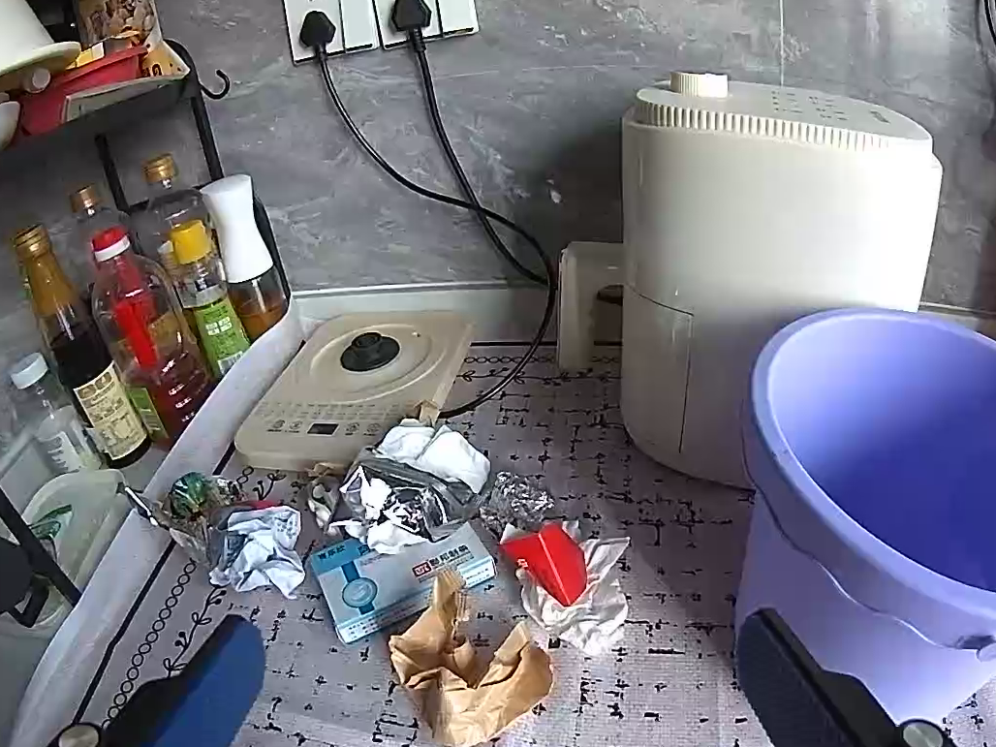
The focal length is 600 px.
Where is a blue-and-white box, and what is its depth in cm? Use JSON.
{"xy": [376, 592], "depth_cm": 34.5}
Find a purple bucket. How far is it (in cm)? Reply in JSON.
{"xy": [941, 522], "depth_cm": 28.2}
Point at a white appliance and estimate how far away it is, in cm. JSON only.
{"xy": [774, 207], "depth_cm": 26.7}
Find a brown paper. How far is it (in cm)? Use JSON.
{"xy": [467, 705], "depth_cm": 27.4}
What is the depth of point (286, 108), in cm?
48.9
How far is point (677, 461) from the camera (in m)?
0.404
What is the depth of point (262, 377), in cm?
56.8
